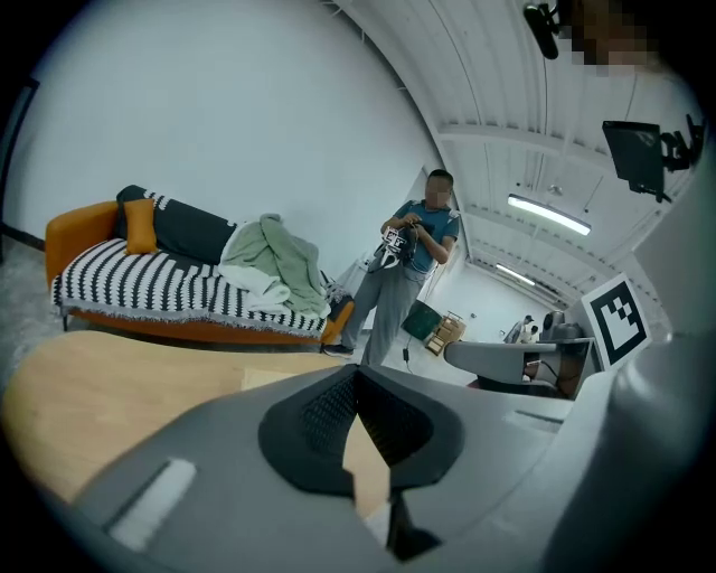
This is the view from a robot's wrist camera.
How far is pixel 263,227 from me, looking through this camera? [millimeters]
1006 millimeters.
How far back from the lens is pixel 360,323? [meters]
1.304 meters.
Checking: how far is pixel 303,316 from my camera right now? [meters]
0.976 meters.
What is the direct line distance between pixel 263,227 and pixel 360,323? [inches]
38.9 inches.
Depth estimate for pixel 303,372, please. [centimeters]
48.2 centimeters.
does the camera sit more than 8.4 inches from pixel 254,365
Yep.
